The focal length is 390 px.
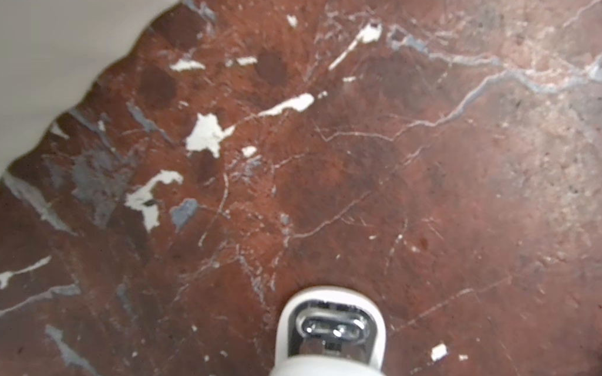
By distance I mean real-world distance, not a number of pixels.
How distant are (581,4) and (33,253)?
152 mm

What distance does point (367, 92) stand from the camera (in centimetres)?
9.6

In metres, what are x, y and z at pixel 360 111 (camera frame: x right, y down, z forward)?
(0.015, -0.018, 0.097)

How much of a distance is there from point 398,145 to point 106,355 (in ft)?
0.33

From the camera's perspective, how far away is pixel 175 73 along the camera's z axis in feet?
0.33

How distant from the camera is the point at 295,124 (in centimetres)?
9.9

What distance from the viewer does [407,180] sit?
0.10 metres

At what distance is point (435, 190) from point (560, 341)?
53mm

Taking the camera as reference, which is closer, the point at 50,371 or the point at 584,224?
the point at 584,224

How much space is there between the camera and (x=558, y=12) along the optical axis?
8.7 cm

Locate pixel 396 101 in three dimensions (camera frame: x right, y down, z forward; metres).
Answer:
(0.024, -0.020, 0.096)

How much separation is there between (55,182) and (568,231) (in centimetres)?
13.4

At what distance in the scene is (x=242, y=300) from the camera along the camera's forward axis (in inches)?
4.35

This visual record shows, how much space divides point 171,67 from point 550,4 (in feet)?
0.30

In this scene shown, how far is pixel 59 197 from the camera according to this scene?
11.0 cm

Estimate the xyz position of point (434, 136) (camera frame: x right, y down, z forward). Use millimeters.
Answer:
(34, -12, 96)

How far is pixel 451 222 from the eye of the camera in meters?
0.10

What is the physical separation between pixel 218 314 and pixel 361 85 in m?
0.07

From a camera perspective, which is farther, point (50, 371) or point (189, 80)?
point (50, 371)

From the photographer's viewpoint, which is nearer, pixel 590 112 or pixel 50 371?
pixel 590 112

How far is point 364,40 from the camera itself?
9.4cm
